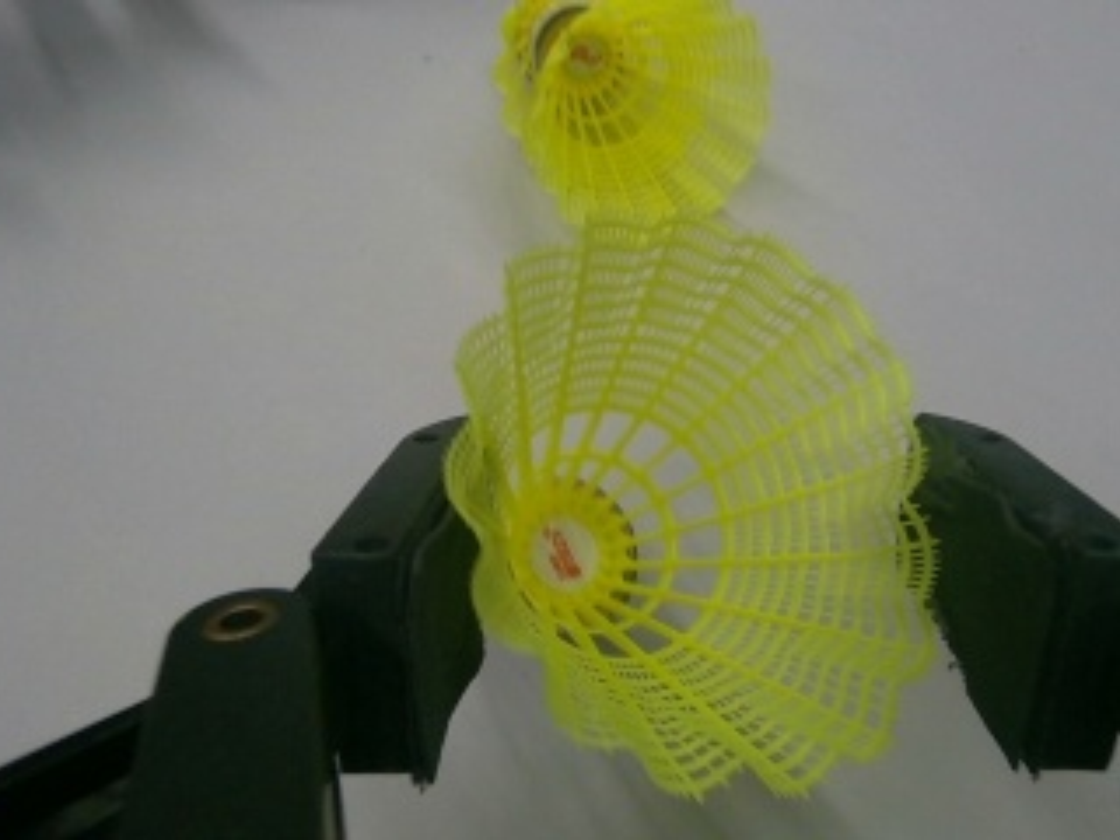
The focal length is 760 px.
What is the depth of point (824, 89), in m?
0.25
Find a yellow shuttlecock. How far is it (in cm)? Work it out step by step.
Position in the image: (635, 78)
Opposite edges: (505, 112), (768, 112)
Size in the image = 768 - 505 = 263 px
True size ≈ 7.6 cm
Depth = focal length · true size / size in the image = 760 · 7.6 / 263 = 22.0 cm
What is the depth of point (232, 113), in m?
0.26
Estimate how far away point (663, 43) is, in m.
0.21
